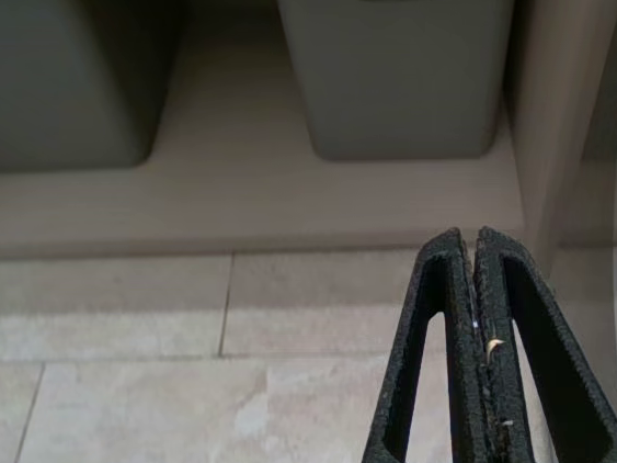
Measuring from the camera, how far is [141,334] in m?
0.864

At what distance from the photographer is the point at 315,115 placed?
2.843 feet

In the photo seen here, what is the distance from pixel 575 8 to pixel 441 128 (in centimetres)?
31.1

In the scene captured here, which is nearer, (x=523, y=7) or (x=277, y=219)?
(x=523, y=7)

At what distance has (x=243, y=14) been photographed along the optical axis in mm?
1129

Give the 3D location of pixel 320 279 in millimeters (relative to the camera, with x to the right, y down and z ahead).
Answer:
(18, 59, 878)

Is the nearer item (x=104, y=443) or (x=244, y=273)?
(x=104, y=443)

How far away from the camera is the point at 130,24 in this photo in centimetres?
91.1

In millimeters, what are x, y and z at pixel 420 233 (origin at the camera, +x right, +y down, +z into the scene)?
(138, 2, 860)

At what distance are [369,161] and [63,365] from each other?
1.435 feet

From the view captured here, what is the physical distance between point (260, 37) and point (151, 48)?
18.3 centimetres

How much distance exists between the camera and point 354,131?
2.887ft

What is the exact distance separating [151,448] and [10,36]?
0.452 meters

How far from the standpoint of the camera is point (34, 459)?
2.574ft

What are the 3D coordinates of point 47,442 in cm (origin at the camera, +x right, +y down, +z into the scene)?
(-27.4, 22.6, 79.5)

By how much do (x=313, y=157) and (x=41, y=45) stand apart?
331 millimetres

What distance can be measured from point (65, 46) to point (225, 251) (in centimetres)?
28.5

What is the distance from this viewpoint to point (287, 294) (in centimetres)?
87.0

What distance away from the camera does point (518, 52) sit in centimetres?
81.2

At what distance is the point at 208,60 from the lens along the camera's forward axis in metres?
1.075

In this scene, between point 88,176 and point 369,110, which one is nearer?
point 369,110
